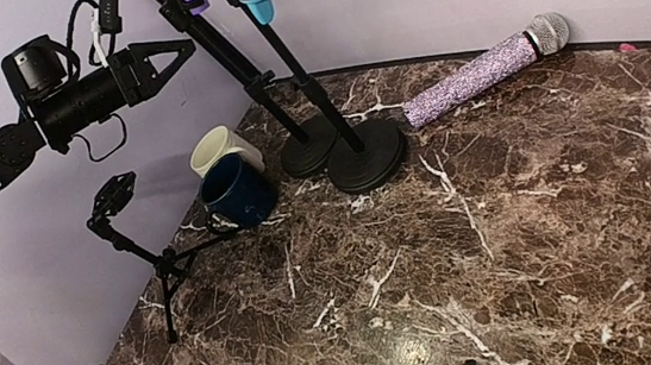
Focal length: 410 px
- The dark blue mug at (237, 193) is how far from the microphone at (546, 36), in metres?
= 0.452
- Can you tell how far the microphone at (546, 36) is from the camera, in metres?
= 0.387
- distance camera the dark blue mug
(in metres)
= 0.564
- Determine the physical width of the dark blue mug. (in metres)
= 0.114
